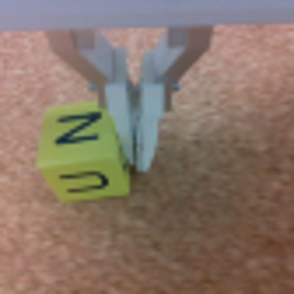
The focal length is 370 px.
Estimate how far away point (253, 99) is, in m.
0.20
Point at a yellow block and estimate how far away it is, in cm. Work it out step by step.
Position in the image: (82, 155)
Edges: (38, 157), (118, 146)
Span in the image = sqrt((118 - 38)^2 + (157 - 146)^2) = 81 px
Actual span: about 3.2 cm
Distance = focal length * actual span / span in the image = 370 * 3.2 / 81 = 14.6 cm
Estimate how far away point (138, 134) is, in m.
0.23
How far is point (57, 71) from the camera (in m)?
0.23
